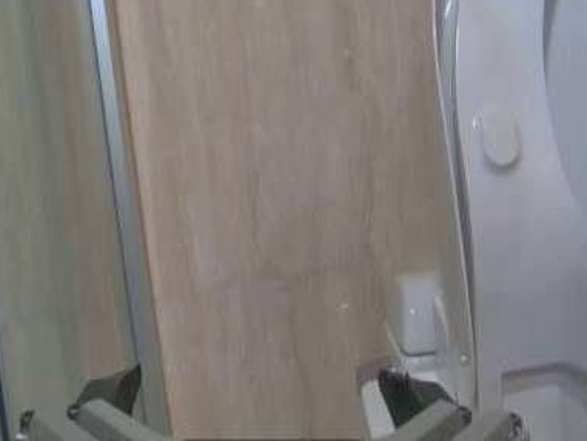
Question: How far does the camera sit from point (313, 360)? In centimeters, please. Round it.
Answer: 79 cm

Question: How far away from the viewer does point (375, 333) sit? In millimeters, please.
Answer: 797 mm

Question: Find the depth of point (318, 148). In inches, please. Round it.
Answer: 31 in

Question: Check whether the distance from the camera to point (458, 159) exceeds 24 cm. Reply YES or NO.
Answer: YES

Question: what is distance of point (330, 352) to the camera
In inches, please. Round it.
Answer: 31 in

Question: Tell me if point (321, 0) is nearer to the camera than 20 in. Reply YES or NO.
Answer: NO

